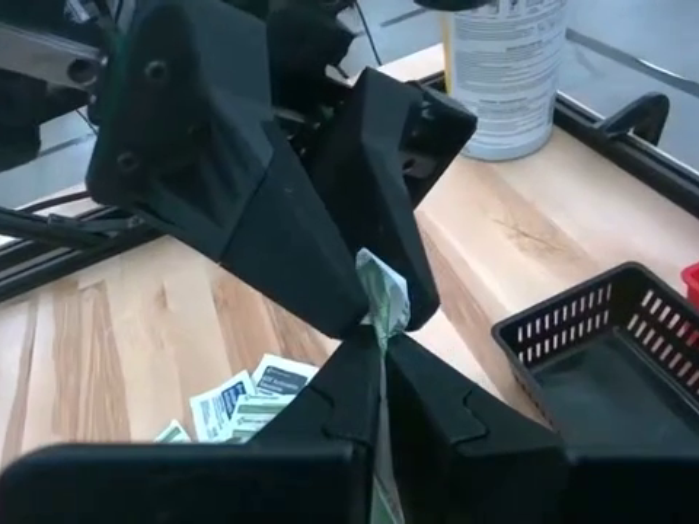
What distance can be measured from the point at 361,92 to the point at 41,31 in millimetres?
89

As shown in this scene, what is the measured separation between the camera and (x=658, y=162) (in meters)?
0.432

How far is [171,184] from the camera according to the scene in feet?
0.395

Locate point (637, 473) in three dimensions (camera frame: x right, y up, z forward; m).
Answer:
(0.021, -0.016, 0.036)

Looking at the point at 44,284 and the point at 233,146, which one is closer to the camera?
the point at 233,146

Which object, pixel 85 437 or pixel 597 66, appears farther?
pixel 597 66

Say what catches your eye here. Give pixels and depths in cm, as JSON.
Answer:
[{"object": "packet", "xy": [382, 297], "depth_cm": 11.1}]

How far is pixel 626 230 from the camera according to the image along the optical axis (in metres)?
0.404

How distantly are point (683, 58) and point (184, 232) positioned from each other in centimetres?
251.6

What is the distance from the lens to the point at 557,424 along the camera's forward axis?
0.296 meters

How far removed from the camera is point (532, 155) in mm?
490

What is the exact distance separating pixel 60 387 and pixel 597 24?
274.4 centimetres

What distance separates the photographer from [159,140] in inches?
4.58

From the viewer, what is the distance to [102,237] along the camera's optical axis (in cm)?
49.2

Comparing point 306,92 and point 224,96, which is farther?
point 306,92

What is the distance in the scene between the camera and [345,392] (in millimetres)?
73

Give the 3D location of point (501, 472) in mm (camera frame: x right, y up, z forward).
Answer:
(15, -21, 47)

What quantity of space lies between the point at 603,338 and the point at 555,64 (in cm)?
25.1
